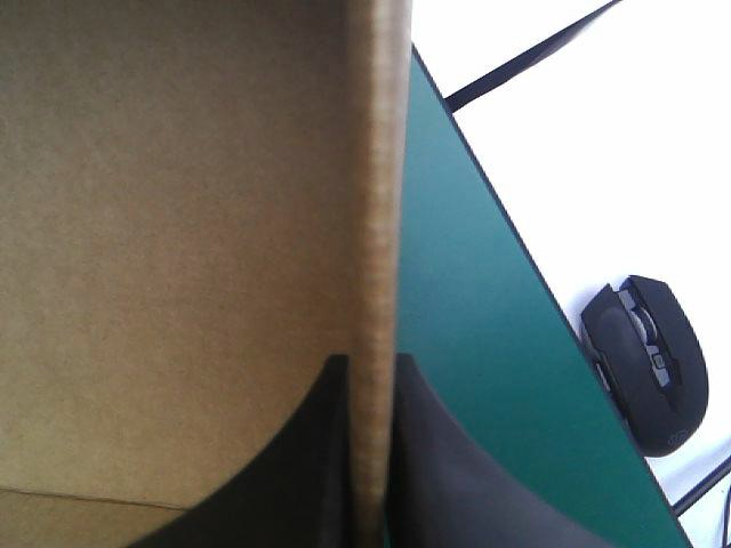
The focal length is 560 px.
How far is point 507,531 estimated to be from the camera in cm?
6.2

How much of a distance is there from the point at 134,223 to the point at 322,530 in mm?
125

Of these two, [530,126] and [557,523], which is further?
[530,126]

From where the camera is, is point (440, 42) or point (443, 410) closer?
point (443, 410)

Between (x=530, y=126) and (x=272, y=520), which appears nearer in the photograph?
(x=272, y=520)

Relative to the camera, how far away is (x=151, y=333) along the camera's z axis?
0.17 m

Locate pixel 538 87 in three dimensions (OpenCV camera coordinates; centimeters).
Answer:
(9.3, -8.5, 30.2)

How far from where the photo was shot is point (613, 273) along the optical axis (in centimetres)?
32.4

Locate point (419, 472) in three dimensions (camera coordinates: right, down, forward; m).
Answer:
(0.008, 0.030, 0.077)

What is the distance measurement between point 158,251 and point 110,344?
36mm

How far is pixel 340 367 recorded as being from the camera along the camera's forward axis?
11.0 cm

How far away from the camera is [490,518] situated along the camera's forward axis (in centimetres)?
6.5

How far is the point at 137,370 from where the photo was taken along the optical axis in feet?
0.59

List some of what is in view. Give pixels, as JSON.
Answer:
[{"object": "black computer mouse", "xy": [645, 365]}]

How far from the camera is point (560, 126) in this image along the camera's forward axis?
0.31 m

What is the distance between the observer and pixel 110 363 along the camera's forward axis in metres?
0.18

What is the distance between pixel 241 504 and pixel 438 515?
0.02m
